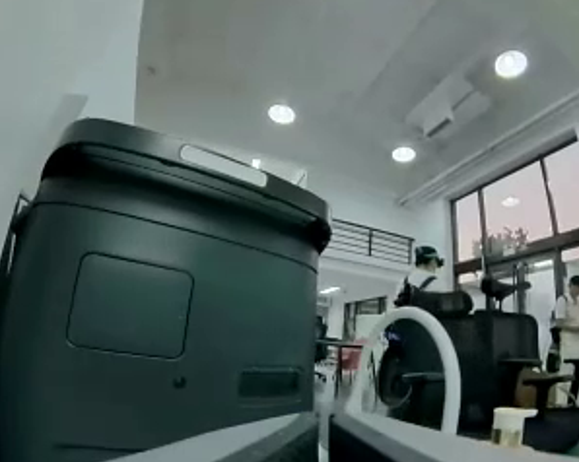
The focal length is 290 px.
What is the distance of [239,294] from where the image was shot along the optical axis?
1.466ft

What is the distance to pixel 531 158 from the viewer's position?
4.878 metres

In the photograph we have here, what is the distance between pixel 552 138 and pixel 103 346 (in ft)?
22.270

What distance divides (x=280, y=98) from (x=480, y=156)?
4.467 meters

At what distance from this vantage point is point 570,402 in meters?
0.979

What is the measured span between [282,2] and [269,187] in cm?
534.1

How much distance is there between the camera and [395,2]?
3.965m

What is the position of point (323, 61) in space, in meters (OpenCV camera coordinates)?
(0.573, -3.203, 5.159)

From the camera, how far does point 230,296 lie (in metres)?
0.438

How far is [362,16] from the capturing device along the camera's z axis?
14.109 feet

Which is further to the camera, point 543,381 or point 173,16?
point 173,16

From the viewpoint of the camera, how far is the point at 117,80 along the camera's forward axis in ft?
7.427

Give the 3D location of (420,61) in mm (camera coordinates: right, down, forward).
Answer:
(2302, -3188, 4736)

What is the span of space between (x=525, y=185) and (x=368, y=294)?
448.6 centimetres

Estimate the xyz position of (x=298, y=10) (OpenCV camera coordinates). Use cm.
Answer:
(6.4, -369.7, 438.5)

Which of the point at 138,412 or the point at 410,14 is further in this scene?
the point at 410,14

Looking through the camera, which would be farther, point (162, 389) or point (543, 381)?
point (543, 381)

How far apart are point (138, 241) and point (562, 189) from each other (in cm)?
651.0

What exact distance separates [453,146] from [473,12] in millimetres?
3086

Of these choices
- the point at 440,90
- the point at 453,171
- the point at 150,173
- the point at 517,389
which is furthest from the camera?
the point at 453,171

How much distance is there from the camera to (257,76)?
559.5 centimetres

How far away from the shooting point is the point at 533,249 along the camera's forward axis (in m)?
4.528

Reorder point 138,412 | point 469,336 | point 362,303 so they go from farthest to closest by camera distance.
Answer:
point 362,303 → point 469,336 → point 138,412
